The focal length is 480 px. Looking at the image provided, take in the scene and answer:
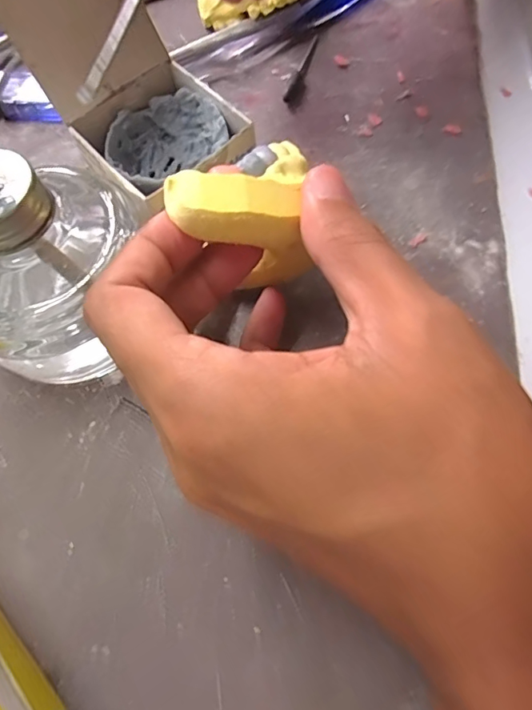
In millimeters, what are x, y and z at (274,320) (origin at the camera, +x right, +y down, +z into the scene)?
(3, -13, 175)

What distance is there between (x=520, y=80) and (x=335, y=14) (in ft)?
0.344

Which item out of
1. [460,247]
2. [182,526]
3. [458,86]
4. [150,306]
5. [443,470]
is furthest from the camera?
[458,86]

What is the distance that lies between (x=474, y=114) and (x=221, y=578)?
0.229m

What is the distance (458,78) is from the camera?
0.767 ft

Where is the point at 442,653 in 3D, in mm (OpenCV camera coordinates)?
(35, 59, 96)

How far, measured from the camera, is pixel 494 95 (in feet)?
0.776

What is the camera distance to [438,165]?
21.4 cm

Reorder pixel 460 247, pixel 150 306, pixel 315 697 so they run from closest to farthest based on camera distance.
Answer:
1. pixel 150 306
2. pixel 315 697
3. pixel 460 247

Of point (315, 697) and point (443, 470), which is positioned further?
point (315, 697)

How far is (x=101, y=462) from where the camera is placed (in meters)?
0.173

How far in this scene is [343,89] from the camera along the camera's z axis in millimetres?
238

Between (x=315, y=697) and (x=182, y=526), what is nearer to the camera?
(x=315, y=697)

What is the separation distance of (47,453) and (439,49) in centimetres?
26.6

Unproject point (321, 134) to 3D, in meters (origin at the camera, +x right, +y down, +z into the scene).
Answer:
(0.026, -0.105, 0.226)

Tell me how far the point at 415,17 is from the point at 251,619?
0.299 meters

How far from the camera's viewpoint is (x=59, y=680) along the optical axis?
14.9 cm

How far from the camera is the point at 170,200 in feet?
0.433

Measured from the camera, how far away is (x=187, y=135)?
0.682 ft

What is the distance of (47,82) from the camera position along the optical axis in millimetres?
180

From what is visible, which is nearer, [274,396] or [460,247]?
[274,396]

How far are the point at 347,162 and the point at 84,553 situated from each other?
19.1cm

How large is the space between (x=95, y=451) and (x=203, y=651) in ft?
0.244
